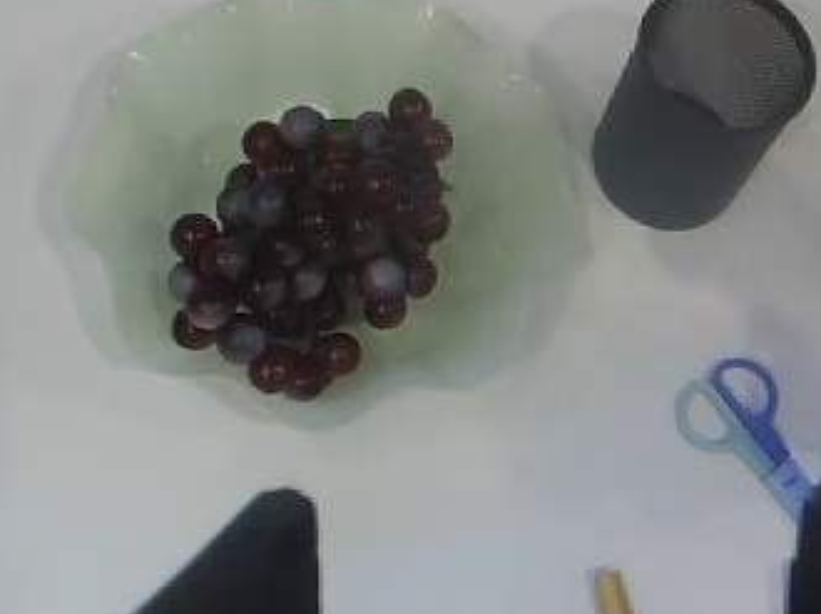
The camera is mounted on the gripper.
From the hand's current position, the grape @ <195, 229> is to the left.
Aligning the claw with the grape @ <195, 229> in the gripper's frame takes 0.141 m left and 0.095 m down.
